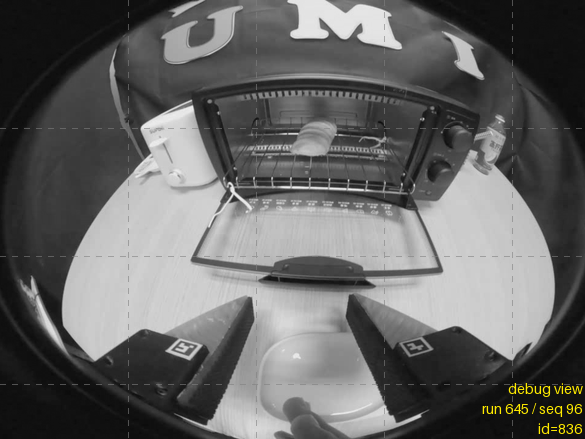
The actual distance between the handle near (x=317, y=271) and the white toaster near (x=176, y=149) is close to 27.4 cm.
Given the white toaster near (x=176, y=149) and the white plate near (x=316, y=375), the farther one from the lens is the white toaster.
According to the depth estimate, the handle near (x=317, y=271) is 16.2 cm from the camera.
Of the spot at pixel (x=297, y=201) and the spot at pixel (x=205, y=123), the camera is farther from the spot at pixel (x=297, y=201).
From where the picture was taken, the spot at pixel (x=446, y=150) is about 17.4 cm away.
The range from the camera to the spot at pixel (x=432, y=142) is 17.2 cm.
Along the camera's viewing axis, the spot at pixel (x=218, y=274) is 21.4 cm out.
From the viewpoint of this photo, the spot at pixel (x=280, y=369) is 13.7 cm away.
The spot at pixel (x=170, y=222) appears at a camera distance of 27.4 cm.
